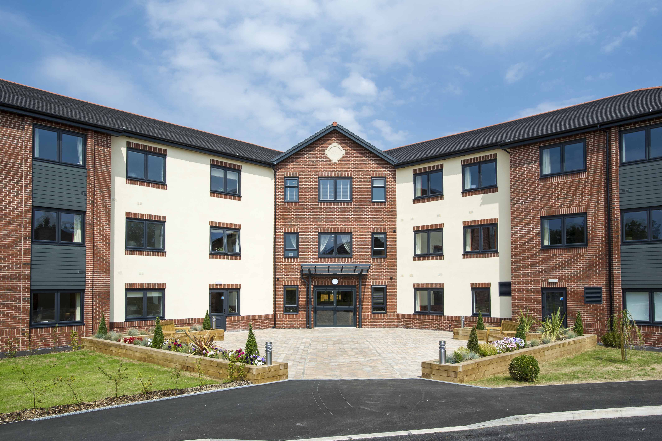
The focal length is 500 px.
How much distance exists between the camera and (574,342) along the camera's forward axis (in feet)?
55.9

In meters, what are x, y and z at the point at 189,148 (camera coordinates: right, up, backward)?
(-6.76, 3.44, -23.66)

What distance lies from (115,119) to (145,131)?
53.8 inches

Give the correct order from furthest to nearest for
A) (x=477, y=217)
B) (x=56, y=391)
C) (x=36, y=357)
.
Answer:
(x=477, y=217) > (x=36, y=357) > (x=56, y=391)

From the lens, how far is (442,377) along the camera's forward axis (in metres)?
13.0

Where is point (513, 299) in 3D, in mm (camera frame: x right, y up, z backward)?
(8078, -3498, -21906)

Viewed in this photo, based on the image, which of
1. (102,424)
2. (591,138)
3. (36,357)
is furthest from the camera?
(591,138)

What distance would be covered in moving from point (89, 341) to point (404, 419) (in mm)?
13721

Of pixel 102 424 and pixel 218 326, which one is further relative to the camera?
pixel 218 326

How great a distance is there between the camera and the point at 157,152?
22609mm

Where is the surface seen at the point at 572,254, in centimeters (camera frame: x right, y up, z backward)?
(982, -137, -2017)

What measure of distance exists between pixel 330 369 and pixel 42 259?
11434mm

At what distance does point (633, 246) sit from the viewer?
60.0 feet

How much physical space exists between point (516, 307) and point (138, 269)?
16.6 m

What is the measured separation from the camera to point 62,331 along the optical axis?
1834cm

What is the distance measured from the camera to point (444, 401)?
10.5 metres

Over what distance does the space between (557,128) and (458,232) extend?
6.64 meters

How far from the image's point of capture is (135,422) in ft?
29.6

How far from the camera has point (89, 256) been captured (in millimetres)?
19344

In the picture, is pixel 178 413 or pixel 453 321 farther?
pixel 453 321

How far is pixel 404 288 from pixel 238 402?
57.0 ft

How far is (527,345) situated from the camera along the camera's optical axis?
16.3 meters

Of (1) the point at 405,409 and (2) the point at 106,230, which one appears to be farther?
(2) the point at 106,230
